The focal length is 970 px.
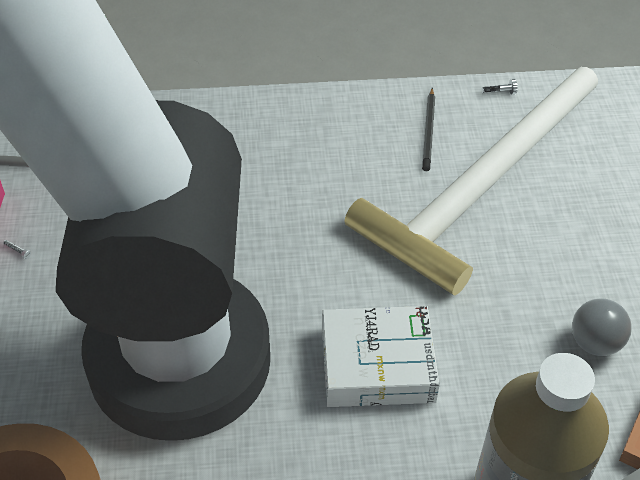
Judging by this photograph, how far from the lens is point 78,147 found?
50.4 cm

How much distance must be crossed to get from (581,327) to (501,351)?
0.204 ft

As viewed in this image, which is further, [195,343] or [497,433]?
[195,343]

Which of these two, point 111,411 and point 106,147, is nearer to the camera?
point 106,147

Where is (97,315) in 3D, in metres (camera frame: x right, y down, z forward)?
(-0.134, 0.046, 0.586)

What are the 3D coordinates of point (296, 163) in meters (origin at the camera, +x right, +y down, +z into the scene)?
(-0.021, -0.068, 0.862)

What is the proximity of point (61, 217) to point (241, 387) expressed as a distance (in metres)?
0.250

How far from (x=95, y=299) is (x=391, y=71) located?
188.9 cm

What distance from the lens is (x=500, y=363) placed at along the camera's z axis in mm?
727

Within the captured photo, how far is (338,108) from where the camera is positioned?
0.909 m

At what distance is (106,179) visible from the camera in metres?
0.523

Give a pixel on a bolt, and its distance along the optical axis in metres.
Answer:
(506, 87), 0.917 metres

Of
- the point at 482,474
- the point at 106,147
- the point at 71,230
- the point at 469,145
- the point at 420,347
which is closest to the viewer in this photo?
the point at 106,147

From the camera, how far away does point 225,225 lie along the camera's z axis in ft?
1.887

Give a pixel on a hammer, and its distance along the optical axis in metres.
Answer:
(465,191), 0.808 metres

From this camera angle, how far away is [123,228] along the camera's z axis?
534mm

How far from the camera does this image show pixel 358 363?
69.6 cm

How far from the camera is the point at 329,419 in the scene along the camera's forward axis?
0.695 metres

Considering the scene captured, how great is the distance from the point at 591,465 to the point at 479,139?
39.5cm
